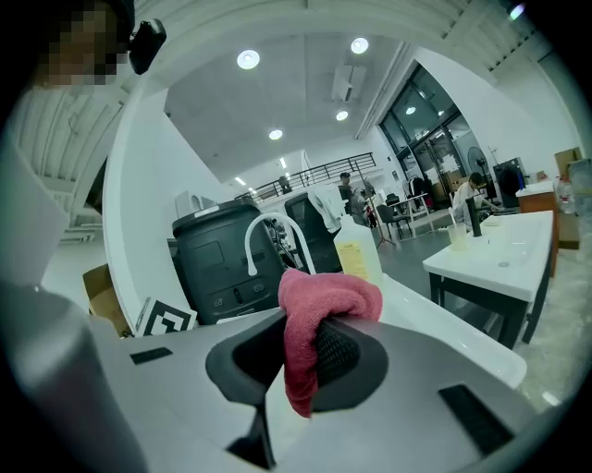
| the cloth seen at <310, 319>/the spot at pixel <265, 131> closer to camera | the cloth seen at <310, 319> |
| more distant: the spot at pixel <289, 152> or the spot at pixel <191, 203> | the spot at pixel <289, 152> |
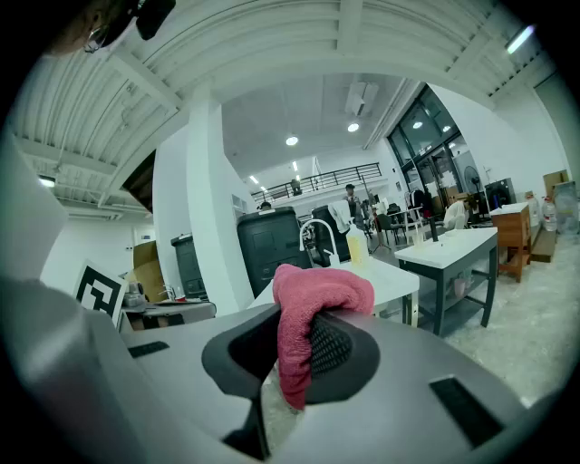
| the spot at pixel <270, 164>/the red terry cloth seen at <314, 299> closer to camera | the red terry cloth seen at <314, 299> |
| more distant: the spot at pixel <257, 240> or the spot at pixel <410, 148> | the spot at pixel <410, 148> |
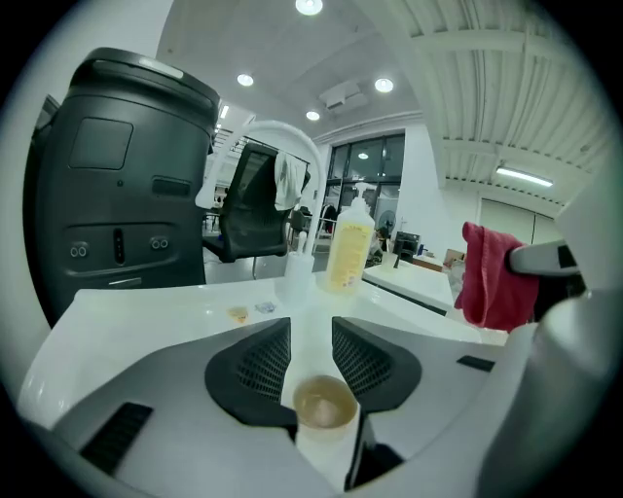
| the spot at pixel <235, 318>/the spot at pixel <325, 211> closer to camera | the spot at pixel <235, 318> |
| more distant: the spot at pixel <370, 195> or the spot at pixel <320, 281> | the spot at pixel <370, 195> |
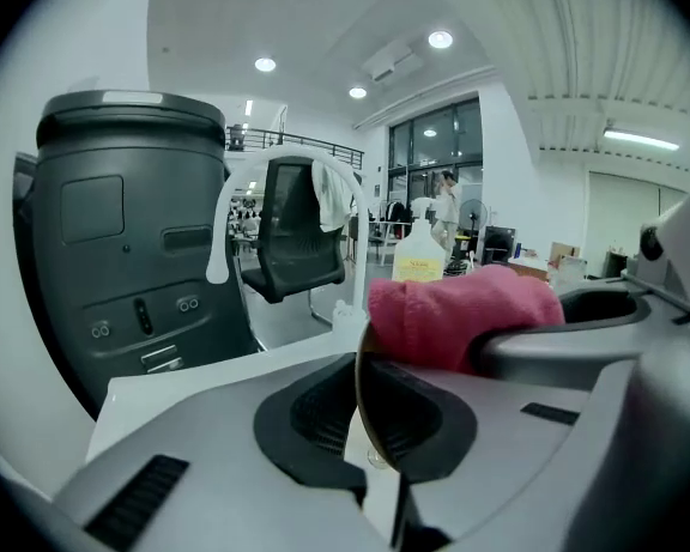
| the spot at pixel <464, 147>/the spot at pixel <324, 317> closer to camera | the spot at pixel <324, 317> |
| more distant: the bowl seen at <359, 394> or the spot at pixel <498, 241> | the spot at pixel <498, 241> |
